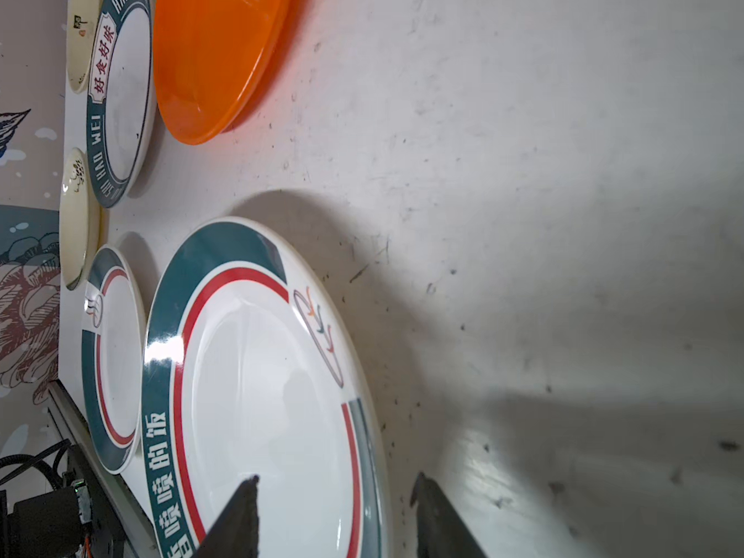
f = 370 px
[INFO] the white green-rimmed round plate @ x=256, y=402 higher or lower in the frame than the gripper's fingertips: higher
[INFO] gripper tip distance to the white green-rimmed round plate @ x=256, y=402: 105 mm
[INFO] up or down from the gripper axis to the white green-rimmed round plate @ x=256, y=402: down
